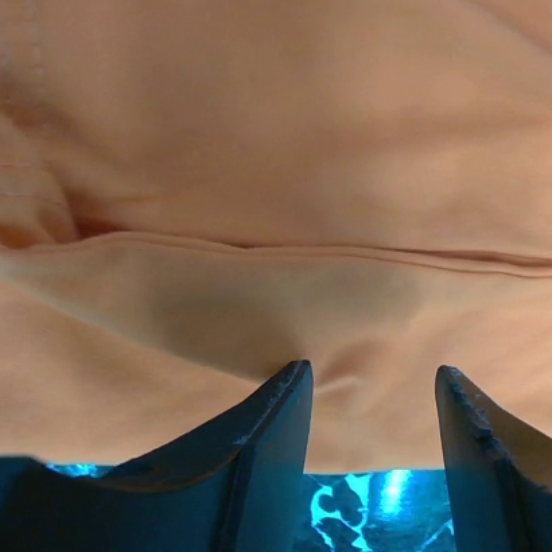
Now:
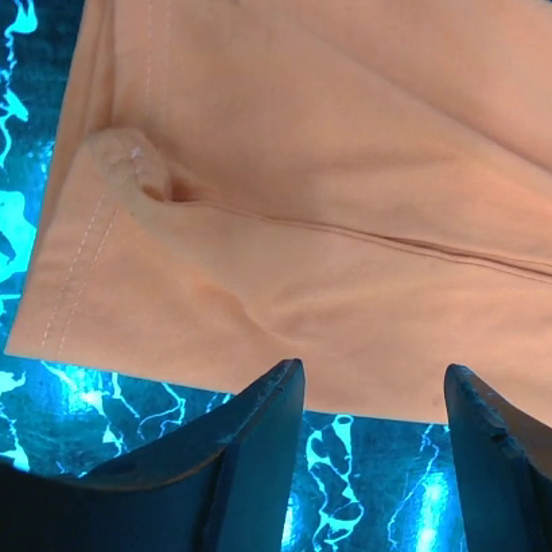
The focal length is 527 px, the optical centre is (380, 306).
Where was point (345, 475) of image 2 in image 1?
[357, 527]
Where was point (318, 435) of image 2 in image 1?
[327, 491]
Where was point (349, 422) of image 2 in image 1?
[367, 475]
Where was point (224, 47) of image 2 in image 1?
out of view
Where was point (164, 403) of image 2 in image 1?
hidden
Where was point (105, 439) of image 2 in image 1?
hidden
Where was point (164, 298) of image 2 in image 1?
[104, 357]
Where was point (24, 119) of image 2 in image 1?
out of view
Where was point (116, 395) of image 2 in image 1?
hidden
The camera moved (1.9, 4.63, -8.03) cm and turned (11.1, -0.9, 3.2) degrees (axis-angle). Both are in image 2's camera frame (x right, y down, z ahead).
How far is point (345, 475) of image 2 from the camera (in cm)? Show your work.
In image 1: (357, 527)
Lens distortion: small
Corrected for the turn = (357, 527) rotated by (-11.1, 0.9, -3.2) degrees = (380, 660)
Disparity in y = 660 - 475 = 185 px
Pixels from centre = 660 - 306 = 354 px
Depth = (focal length · move down - pixels from centre · move ahead) / disparity = (527 · 4.63 - 354 · (-8.03)) / 185 = (2440.01 - (-2842.62)) / 185 = 5282.63 / 185 = 28.6 cm
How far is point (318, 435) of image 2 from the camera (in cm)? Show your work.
In image 1: (327, 491)
Lens distortion: small
Corrected for the turn = (327, 491) rotated by (-11.1, 0.9, -3.2) degrees = (345, 618)
Disparity in y = 618 - 435 = 183 px
Pixels from centre = 618 - 306 = 312 px
Depth = (focal length · move down - pixels from centre · move ahead) / disparity = (527 · 4.63 - 312 · (-8.03)) / 183 = (2440.01 - (-2505.36)) / 183 = 4945.37 / 183 = 27.0 cm
